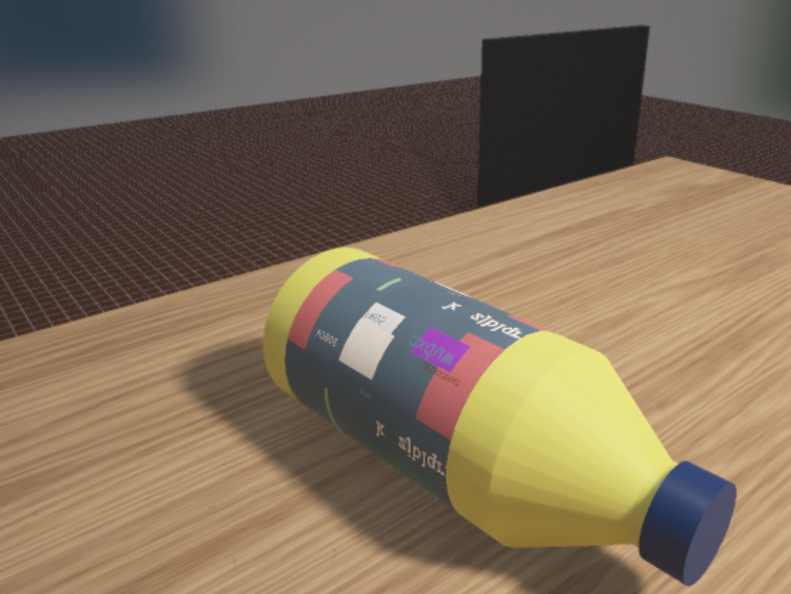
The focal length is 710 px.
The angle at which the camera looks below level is 26°.
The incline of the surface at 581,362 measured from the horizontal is 33°.
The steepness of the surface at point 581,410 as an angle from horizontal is 36°.
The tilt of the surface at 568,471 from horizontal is 63°.
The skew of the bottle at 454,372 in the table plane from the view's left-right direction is 48°.
